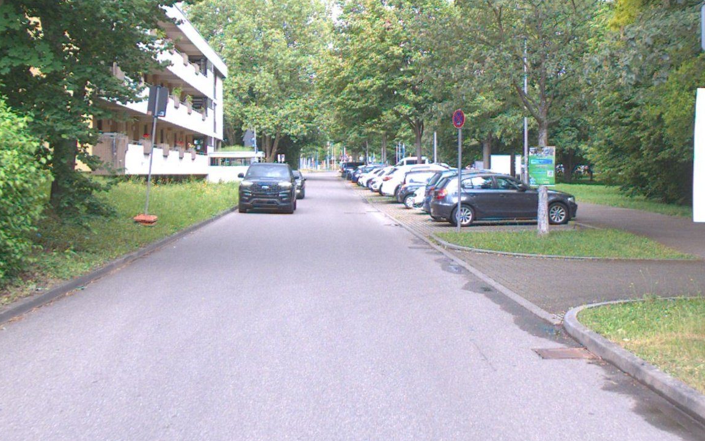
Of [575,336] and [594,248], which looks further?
[594,248]

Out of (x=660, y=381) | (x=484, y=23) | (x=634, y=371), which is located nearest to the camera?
(x=660, y=381)

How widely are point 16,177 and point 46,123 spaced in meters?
2.53

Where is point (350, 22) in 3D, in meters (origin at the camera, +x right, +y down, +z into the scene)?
(-0.09, -8.79, 45.71)

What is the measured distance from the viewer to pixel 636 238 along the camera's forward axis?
70.4 ft

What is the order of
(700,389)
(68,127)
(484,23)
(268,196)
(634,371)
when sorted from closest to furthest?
(700,389) → (634,371) → (68,127) → (484,23) → (268,196)

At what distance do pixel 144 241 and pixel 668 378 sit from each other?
1320 centimetres

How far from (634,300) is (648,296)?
0.83 feet

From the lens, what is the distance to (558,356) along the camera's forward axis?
29.0ft

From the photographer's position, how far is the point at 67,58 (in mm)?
14553

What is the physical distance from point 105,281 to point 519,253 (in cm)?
827

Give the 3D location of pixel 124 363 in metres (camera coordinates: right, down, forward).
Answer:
(-1.83, 1.10, 8.06)

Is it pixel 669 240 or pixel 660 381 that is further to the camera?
pixel 669 240

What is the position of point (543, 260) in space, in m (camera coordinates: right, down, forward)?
(3.50, 0.69, 18.01)

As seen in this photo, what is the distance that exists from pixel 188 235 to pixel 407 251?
5984 mm

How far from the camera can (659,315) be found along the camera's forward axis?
33.0 ft

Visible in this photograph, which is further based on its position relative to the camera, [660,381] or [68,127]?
[68,127]

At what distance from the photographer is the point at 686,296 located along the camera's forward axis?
11.7 m

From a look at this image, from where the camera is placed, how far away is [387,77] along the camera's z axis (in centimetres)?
4519

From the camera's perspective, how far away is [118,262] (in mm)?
15436

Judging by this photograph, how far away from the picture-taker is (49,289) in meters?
12.2

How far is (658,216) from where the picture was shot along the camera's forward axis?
28.3m

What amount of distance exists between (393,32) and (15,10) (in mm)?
30829
